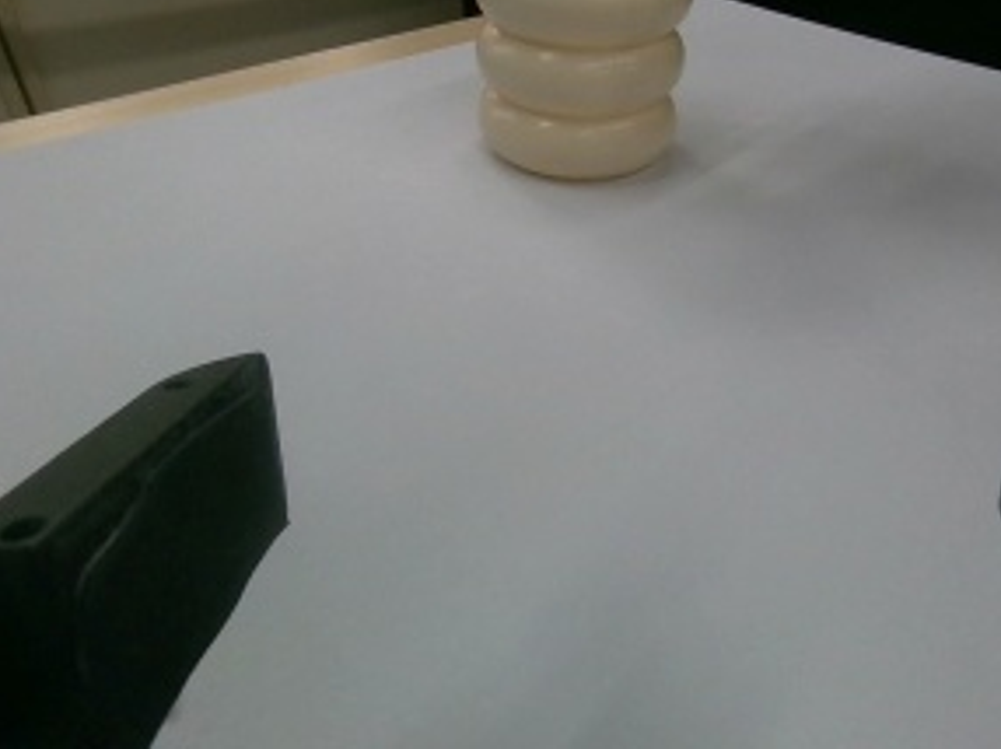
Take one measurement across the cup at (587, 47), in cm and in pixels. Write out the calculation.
True span ≈ 9.6 cm
Opposite edges: (477, 53), (680, 42)
Apparent span = √((680 - 477)² + (53 - 42)²) = 203 px
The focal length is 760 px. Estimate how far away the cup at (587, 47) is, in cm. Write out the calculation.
Distance = focal length · true span / apparent span = 760 · 9.6 / 203 = 35.9 cm
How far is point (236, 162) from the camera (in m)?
0.379
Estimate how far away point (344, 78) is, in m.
0.477
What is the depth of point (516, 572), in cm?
19.8
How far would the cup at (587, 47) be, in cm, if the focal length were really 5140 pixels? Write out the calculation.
Distance = focal length · true span / apparent span = 5140 · 9.6 / 203 = 243.1 cm
